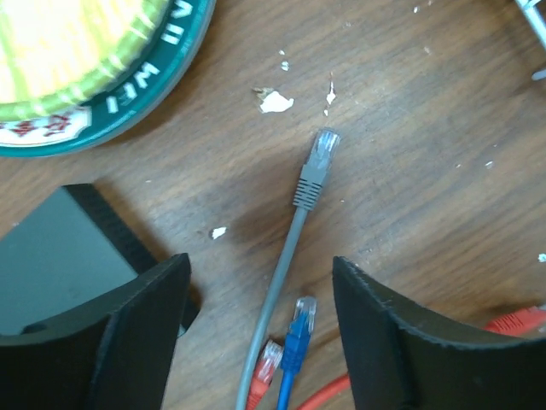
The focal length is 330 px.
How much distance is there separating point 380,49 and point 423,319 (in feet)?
0.484

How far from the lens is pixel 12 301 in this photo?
17.9cm

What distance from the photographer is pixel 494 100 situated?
17.5 cm

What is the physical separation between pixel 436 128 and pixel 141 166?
0.166 meters

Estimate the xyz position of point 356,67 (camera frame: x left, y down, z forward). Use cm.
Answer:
(-4.1, -7.5, 17.7)

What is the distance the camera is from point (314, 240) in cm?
19.0

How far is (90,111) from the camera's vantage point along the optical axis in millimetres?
166

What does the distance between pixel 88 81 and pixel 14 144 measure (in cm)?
5.3

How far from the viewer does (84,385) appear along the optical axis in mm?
67

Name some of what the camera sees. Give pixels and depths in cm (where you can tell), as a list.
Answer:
- switch (47,256): 17.4 cm
- table (444,171): 18.1 cm
- blue plug (299,315): 18.6 cm
- red plug (269,359): 19.6 cm
- yellow dish (68,51): 15.8 cm
- grey cable (286,256)

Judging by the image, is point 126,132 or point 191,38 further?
point 126,132

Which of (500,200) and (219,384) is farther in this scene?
(219,384)

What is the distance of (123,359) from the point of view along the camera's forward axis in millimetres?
83

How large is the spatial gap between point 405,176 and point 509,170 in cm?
5.6

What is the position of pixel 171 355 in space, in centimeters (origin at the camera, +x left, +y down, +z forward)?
(4.0, 5.5, 12.2)

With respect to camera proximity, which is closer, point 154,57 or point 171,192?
point 154,57

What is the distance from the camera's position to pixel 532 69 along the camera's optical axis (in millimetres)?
172

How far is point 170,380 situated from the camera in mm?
206
